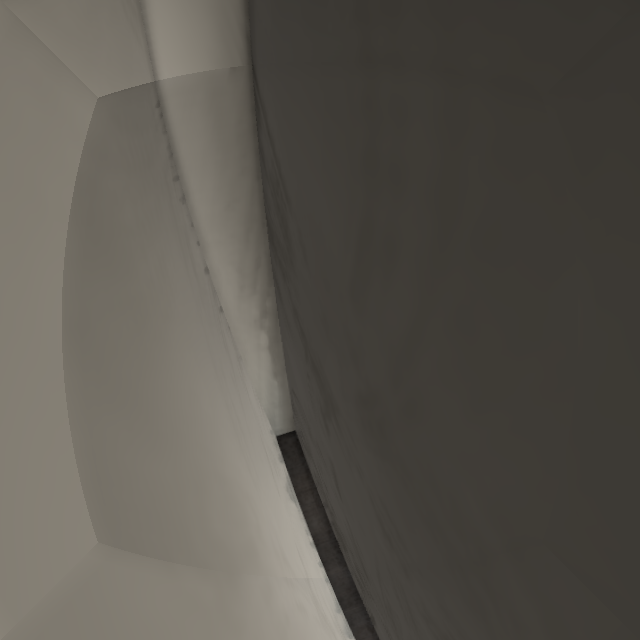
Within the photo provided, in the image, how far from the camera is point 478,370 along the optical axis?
0.476 feet

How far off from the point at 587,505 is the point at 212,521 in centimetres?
20.6

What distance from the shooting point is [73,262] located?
10.3cm

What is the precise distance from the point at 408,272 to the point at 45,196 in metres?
0.184

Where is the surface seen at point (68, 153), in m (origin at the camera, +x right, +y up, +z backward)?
(-0.113, 0.075, -0.103)

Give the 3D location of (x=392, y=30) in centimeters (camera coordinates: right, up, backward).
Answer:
(3.5, 14.1, -11.4)

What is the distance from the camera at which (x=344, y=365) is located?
398mm

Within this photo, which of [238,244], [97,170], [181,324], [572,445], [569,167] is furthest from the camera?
[238,244]

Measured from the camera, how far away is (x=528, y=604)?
116mm

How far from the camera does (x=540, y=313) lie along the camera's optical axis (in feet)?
0.327

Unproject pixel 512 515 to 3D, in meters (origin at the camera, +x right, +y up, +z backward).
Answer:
(0.103, -0.104, -0.133)

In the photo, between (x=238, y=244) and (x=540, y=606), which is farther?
(x=238, y=244)

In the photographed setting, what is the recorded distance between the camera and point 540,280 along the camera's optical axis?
0.096 metres

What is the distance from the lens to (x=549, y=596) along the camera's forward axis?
9.9 centimetres

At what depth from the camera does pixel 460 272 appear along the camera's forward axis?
0.140 meters

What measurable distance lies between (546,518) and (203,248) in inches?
29.81

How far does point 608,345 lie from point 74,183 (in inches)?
8.38

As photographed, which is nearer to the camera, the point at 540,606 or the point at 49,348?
the point at 49,348

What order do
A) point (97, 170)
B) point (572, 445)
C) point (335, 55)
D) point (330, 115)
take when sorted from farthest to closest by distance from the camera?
point (330, 115) > point (335, 55) > point (97, 170) > point (572, 445)

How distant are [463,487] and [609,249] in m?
0.173

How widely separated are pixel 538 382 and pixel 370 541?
0.668m

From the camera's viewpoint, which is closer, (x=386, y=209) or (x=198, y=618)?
(x=198, y=618)

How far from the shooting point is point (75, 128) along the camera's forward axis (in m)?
0.110
